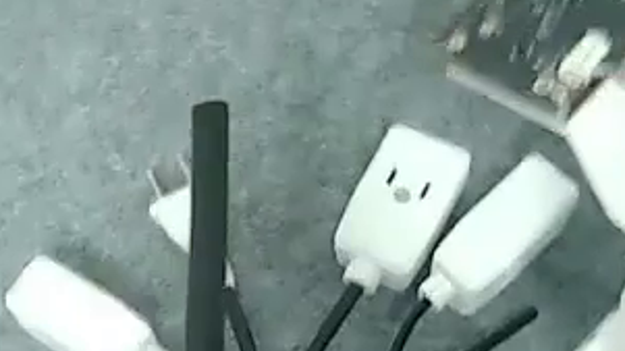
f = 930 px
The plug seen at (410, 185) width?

approximately 32mm

